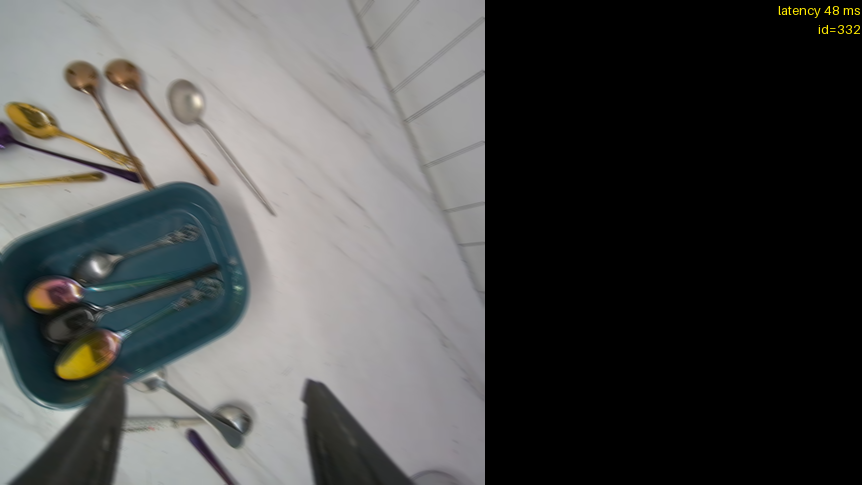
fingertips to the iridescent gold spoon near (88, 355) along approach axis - 152 mm.
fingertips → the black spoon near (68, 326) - 268 mm.
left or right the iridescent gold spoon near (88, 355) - Left.
